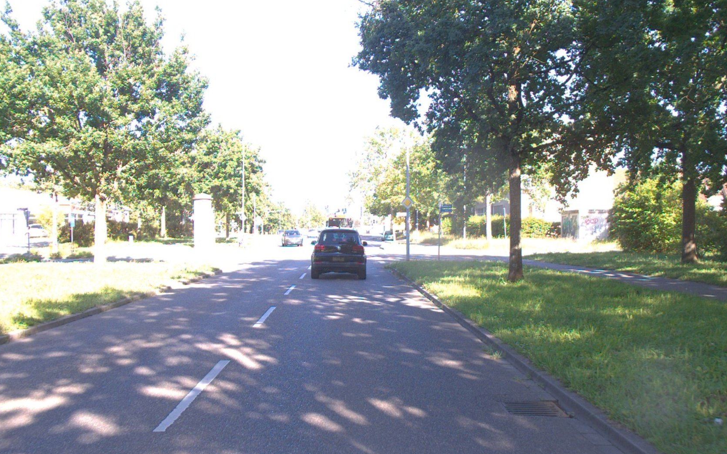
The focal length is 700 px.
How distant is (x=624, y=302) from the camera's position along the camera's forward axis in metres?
13.5

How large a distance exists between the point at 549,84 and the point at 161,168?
1592 cm

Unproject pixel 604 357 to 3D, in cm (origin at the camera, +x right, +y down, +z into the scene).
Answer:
(258, 132, 747)

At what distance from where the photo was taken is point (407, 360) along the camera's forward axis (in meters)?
8.54

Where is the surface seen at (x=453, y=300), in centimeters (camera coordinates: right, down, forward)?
(187, 145, 1461)

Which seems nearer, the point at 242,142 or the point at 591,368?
the point at 591,368

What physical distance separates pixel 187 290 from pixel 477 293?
339 inches

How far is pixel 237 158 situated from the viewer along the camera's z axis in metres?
59.9

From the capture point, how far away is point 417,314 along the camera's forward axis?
13.5m

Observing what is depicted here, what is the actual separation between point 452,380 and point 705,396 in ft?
8.01

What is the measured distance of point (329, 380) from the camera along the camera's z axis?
738 centimetres

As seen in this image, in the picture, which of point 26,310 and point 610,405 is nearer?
point 610,405

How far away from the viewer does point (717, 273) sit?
19530mm

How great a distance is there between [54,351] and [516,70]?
43.8 feet

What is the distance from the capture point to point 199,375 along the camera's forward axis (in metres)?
7.62

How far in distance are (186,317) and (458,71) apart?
8.30m

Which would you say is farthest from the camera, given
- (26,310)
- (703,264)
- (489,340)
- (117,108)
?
(117,108)

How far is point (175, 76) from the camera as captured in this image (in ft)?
89.0

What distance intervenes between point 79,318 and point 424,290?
8749mm

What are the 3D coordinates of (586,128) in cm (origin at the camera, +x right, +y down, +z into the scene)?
(627, -264, 1972)

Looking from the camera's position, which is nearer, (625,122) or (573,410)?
(573,410)

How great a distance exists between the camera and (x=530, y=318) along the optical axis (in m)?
10.9

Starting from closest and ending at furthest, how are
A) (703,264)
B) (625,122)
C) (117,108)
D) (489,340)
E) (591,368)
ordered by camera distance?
(591,368)
(489,340)
(625,122)
(703,264)
(117,108)
